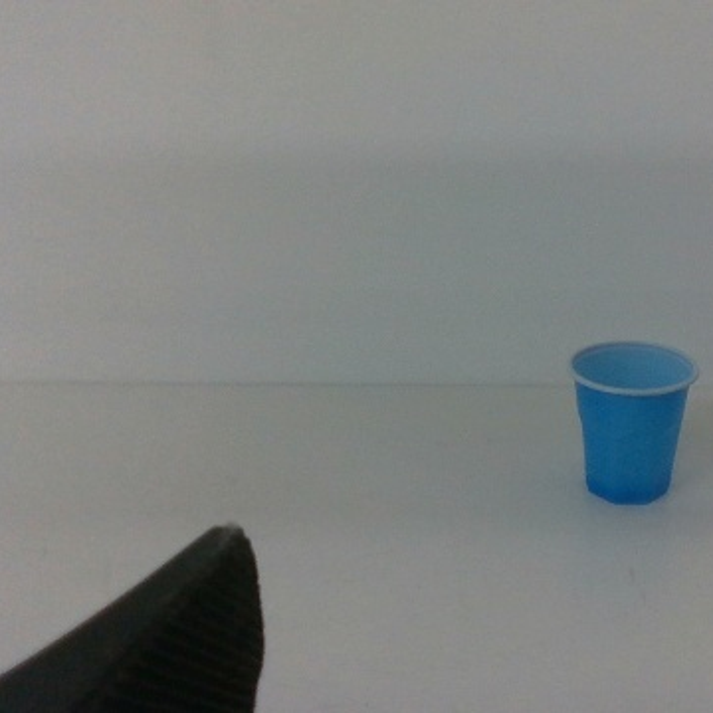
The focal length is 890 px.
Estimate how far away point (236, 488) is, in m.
0.531
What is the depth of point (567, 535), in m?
0.479
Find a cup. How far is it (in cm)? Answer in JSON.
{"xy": [632, 420], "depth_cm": 47.3}
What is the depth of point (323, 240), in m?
0.621
